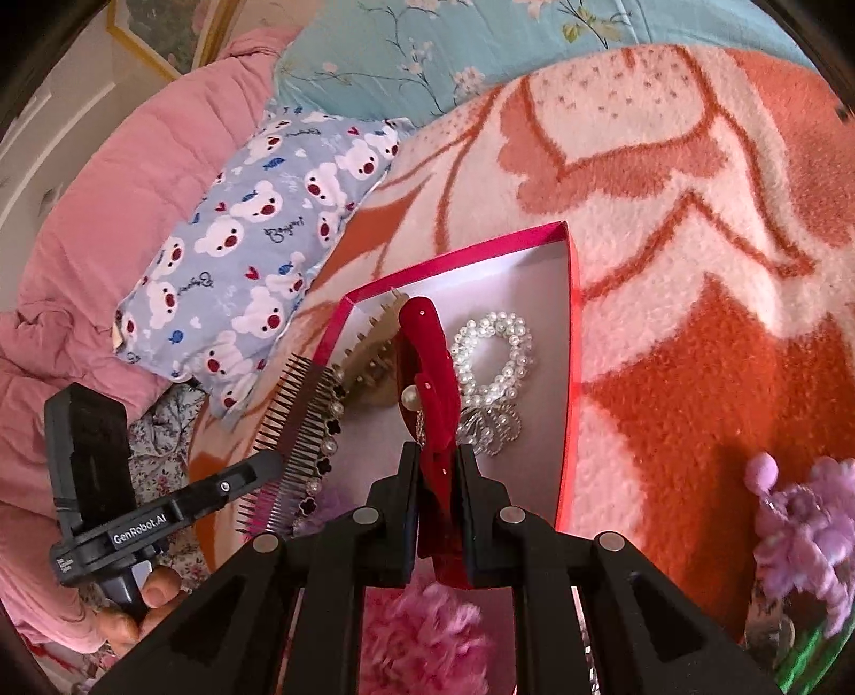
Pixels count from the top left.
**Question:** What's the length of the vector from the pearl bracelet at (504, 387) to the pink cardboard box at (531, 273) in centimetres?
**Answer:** Approximately 8.1 cm.

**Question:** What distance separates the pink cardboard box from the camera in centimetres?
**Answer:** Approximately 19.8 cm.

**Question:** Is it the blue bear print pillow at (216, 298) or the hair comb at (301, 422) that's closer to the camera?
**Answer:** The hair comb.

